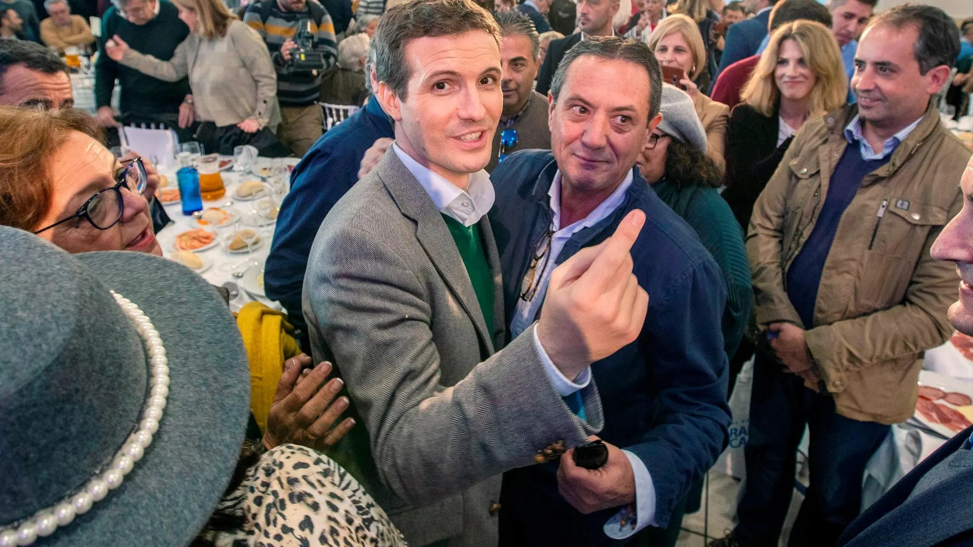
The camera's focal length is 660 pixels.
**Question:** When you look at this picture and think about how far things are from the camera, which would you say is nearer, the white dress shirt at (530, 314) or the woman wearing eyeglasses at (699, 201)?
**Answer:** white dress shirt

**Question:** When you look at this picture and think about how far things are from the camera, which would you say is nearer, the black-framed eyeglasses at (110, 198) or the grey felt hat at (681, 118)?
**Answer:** black-framed eyeglasses

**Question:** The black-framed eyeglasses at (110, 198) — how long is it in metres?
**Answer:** 0.18

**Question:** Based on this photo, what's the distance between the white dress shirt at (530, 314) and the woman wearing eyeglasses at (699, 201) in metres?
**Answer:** 0.51

